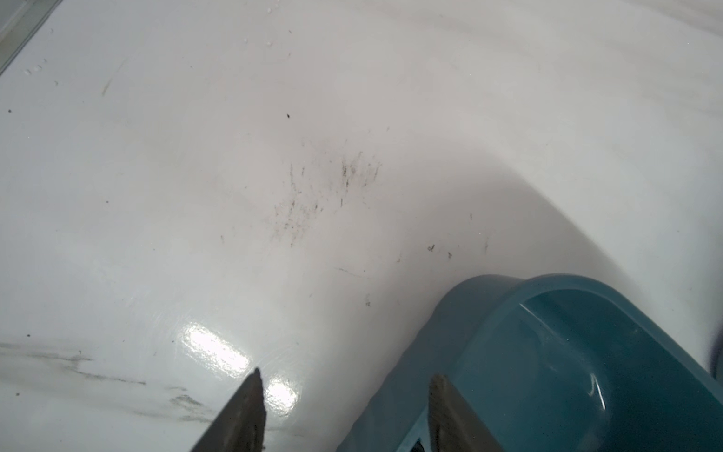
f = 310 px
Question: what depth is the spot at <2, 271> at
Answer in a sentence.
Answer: The distance from the camera to the spot at <2, 271> is 6.1 inches.

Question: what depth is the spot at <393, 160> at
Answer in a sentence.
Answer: The distance from the camera to the spot at <393, 160> is 7.5 inches.

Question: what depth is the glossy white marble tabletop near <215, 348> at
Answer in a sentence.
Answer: The distance from the camera to the glossy white marble tabletop near <215, 348> is 6.9 inches.

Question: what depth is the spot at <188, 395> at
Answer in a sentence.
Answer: The distance from the camera to the spot at <188, 395> is 6.8 inches.

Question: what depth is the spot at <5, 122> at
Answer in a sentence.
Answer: The distance from the camera to the spot at <5, 122> is 6.0 inches.

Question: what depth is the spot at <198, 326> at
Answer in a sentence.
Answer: The distance from the camera to the spot at <198, 326> is 6.8 inches.

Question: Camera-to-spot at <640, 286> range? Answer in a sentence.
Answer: In camera coordinates, the spot at <640, 286> has a depth of 8.8 inches.

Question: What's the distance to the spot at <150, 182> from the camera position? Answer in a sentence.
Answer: The estimated depth of the spot at <150, 182> from the camera is 6.5 inches.

